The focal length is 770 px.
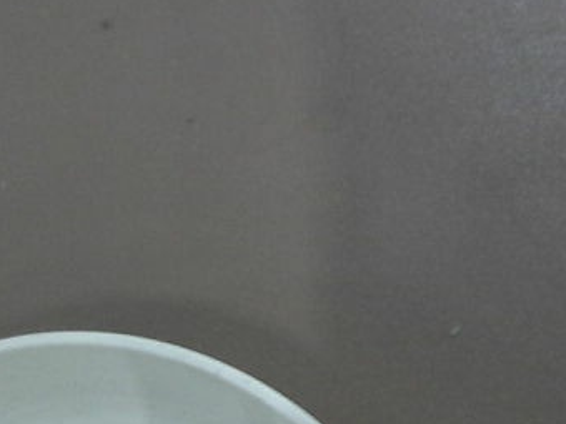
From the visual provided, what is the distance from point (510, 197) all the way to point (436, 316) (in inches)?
1.36

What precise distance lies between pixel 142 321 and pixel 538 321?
0.102m

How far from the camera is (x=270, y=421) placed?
17.4 centimetres

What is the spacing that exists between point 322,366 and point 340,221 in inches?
1.45

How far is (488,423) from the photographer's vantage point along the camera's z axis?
17.0 centimetres

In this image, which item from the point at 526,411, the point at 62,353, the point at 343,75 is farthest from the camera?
the point at 343,75

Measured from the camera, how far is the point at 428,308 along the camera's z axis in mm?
182

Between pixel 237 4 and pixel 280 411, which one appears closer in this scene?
pixel 280 411

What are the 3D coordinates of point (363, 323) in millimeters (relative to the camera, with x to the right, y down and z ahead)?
(20, 27, 187)

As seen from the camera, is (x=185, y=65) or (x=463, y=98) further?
(x=185, y=65)

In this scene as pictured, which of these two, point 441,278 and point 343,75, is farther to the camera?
point 343,75

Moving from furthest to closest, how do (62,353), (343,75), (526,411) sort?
(343,75)
(62,353)
(526,411)

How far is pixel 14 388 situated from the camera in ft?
0.638

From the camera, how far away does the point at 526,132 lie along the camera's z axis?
0.187m

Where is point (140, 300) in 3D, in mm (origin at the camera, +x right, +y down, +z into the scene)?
(-37, 23, 209)

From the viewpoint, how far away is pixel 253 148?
211mm

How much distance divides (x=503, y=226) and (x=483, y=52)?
0.047 m

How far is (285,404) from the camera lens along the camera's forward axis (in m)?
0.174

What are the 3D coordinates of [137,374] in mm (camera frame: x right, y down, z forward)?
(-34, 39, 186)

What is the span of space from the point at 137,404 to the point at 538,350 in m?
0.096

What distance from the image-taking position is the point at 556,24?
19.2 centimetres

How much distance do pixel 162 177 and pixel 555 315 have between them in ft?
0.364

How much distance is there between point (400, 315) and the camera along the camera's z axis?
0.184m
